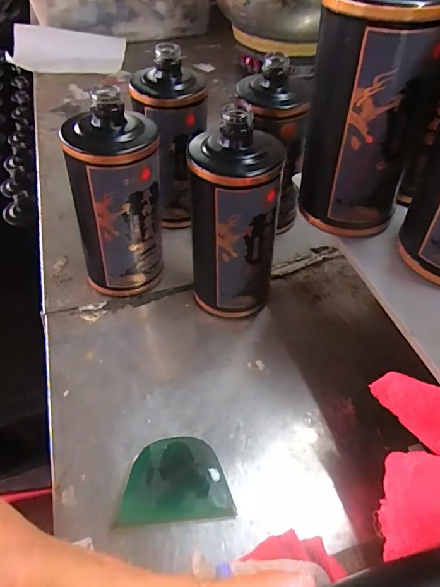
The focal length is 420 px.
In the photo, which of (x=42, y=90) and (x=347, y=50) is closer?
(x=347, y=50)

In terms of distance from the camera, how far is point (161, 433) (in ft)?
1.153

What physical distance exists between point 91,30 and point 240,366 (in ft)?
2.754

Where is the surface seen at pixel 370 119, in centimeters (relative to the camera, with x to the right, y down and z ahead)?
(9.6, -11.1, 26.0)

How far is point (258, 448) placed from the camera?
34.4 centimetres

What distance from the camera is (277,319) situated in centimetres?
43.2

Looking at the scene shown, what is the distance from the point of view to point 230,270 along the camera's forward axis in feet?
1.253

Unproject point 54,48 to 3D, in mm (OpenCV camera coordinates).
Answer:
(-347, -514, 863)

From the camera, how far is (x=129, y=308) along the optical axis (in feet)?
1.442

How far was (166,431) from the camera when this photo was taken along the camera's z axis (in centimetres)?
35.2

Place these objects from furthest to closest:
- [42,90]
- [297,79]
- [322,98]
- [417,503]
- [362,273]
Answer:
[42,90], [297,79], [362,273], [322,98], [417,503]

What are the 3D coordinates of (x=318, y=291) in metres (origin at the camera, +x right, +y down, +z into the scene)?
(0.107, -0.003, 0.459)

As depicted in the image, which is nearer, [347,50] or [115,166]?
[347,50]

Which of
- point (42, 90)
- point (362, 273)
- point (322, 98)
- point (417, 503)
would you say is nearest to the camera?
point (417, 503)

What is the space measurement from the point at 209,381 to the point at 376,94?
261 mm

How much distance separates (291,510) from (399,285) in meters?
0.176

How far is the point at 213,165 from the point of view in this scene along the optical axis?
326 millimetres

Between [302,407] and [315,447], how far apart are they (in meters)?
0.033

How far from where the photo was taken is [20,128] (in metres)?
0.900

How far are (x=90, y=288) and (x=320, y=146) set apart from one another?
279 mm

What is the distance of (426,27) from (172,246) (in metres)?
0.354

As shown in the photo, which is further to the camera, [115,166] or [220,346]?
[220,346]

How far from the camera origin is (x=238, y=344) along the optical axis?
408 millimetres
